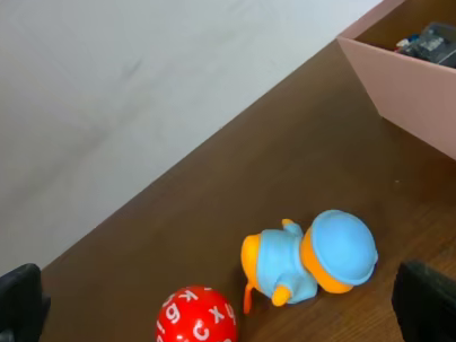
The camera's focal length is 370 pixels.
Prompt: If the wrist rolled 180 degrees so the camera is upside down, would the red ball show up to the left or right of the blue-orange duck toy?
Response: right

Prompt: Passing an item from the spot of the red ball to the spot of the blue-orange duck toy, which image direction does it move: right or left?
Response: right

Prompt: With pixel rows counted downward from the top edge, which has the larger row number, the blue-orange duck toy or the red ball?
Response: the red ball

